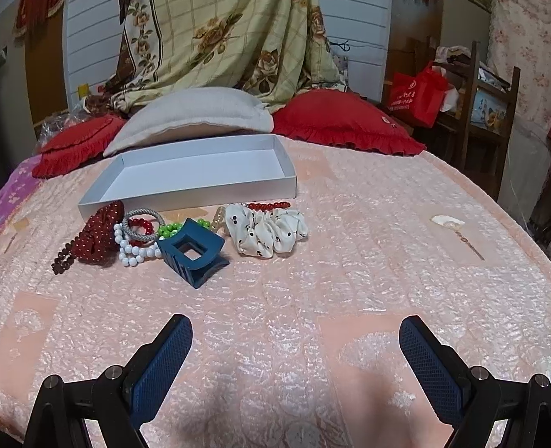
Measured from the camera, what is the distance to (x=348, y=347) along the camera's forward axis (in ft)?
0.589

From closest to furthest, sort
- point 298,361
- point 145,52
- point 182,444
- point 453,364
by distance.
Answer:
point 453,364 → point 182,444 → point 298,361 → point 145,52

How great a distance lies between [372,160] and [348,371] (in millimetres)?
438

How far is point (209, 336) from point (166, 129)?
19.54 inches

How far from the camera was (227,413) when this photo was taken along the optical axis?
0.453ft

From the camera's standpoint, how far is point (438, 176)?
459 mm

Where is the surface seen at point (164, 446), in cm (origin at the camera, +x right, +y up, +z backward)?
(-7.9, -14.6, -11.2)

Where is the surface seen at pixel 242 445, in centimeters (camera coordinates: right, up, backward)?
(-2.4, -14.1, -11.9)

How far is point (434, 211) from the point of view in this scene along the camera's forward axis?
343 mm

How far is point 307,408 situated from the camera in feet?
0.463

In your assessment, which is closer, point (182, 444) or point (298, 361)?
point (182, 444)

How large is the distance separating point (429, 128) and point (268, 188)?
1068 mm

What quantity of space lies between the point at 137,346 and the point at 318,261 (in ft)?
0.634

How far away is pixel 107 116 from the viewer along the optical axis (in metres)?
0.605

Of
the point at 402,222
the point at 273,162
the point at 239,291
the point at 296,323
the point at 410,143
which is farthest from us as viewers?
the point at 410,143

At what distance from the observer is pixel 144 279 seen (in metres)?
0.237

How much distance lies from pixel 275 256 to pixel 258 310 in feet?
0.231

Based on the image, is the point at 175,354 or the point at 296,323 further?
the point at 296,323

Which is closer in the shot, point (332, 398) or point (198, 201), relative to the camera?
point (332, 398)

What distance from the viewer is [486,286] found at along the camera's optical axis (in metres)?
0.220

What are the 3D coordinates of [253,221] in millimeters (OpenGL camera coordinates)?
(-23, 2, -266)

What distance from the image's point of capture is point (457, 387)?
49 mm

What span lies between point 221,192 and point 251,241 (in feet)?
0.363
